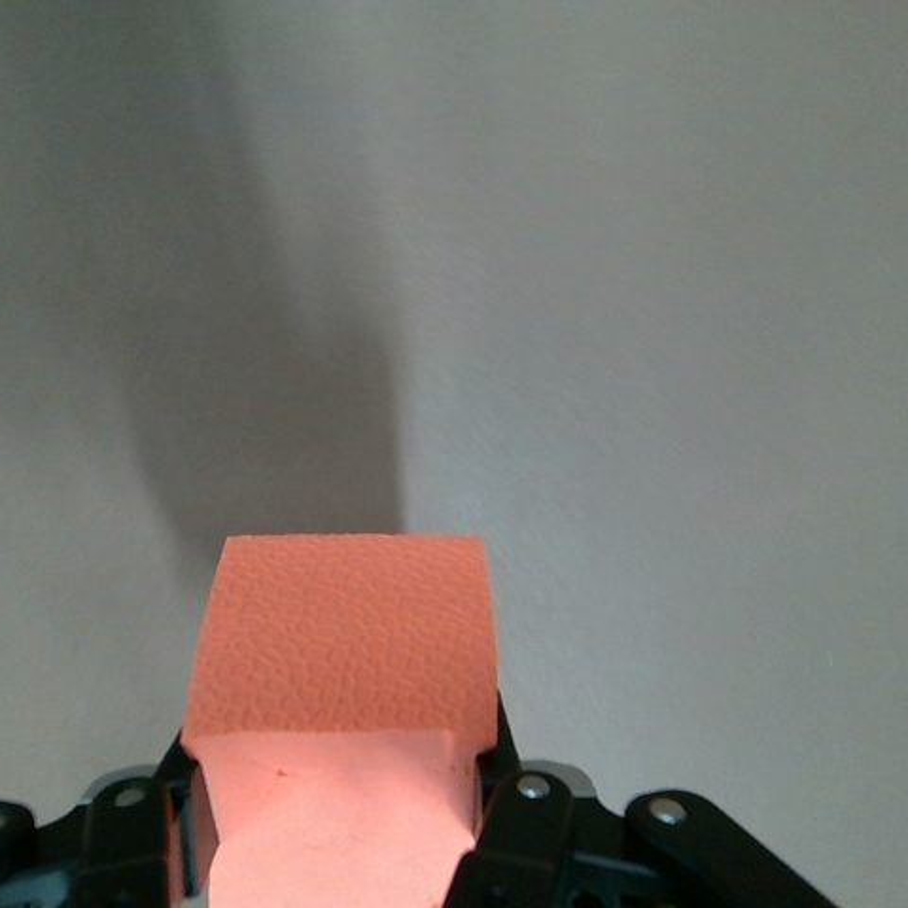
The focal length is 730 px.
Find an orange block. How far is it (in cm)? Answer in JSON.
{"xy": [345, 698], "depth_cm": 12.9}
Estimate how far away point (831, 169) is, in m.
0.231
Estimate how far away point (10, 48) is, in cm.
20.0
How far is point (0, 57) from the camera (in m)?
0.200
